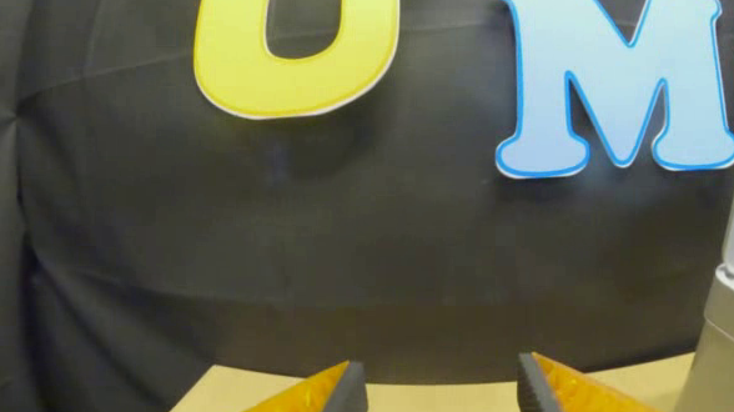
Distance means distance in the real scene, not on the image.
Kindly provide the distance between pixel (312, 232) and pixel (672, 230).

51 centimetres

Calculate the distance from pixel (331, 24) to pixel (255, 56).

11 centimetres

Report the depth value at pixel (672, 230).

45 centimetres

